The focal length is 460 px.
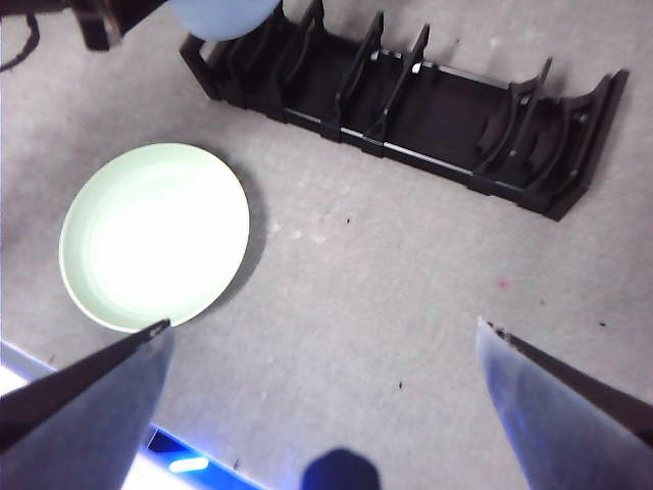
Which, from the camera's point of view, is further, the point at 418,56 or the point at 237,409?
the point at 418,56

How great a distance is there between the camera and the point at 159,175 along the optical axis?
1.669ft

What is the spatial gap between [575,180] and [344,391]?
270 mm

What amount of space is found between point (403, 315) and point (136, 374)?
0.349 m

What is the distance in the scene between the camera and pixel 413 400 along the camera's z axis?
0.412 meters

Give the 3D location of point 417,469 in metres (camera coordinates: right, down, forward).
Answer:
(0.071, 0.193, 0.395)

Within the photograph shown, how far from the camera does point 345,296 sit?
1.465 feet

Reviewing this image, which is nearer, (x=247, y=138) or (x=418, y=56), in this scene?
(x=418, y=56)

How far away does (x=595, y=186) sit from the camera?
0.447 meters

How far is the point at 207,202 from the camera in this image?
0.494 m

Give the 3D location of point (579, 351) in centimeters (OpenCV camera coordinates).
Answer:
(21.4, 9.5, 40.6)

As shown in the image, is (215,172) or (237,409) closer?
(237,409)

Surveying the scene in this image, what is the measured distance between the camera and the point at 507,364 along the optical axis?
11.5cm

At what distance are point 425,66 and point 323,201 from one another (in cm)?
17.9

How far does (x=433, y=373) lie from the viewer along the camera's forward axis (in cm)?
41.6

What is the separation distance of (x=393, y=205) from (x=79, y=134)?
37.8 centimetres

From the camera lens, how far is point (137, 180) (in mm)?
504

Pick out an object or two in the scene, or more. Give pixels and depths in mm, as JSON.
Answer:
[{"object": "rack", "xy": [408, 97], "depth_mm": 494}, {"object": "green plate", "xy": [154, 235], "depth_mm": 491}]
